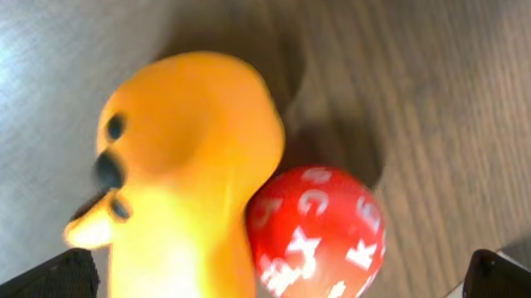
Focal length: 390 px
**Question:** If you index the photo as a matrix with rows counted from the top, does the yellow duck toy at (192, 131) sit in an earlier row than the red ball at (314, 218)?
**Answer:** yes

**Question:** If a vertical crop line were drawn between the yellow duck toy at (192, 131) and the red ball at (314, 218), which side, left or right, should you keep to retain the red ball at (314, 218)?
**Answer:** right

